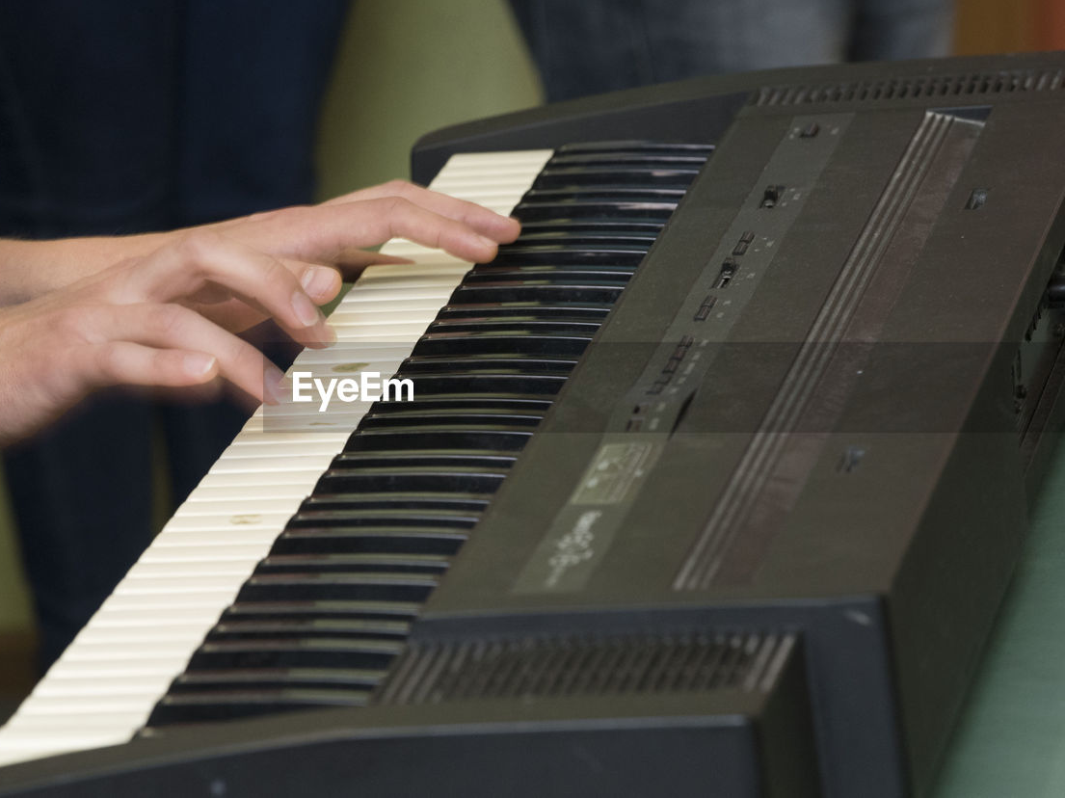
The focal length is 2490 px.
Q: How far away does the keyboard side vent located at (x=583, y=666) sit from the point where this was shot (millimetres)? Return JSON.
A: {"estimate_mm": 870}
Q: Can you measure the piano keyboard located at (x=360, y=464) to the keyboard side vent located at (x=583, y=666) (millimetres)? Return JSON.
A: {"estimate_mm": 218}
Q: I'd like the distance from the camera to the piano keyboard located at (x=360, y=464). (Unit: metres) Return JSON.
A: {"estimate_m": 1.060}
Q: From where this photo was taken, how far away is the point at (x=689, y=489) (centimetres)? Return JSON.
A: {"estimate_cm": 95.1}
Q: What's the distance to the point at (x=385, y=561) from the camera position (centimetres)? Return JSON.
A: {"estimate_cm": 97.9}
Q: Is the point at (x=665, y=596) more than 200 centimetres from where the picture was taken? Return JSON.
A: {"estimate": false}
